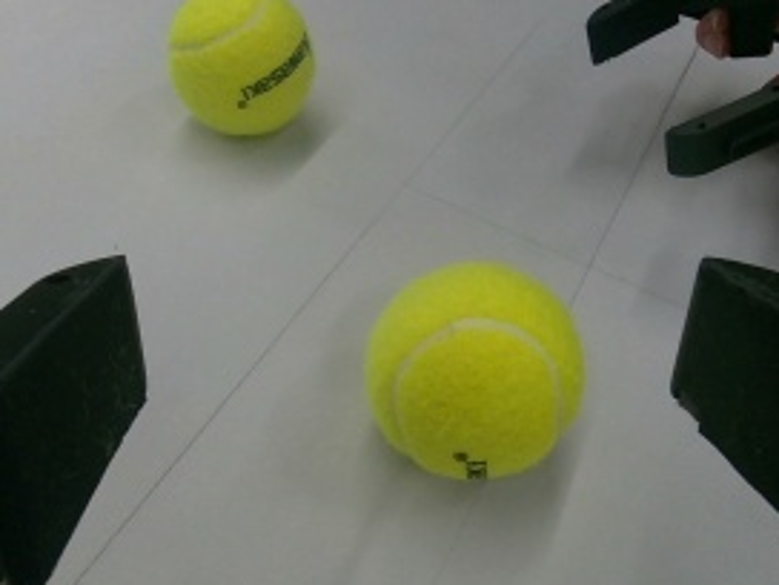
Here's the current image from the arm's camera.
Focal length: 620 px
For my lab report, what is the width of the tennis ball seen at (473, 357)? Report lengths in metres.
0.063 metres wide.
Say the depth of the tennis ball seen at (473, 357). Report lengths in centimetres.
16.5 centimetres from the camera.
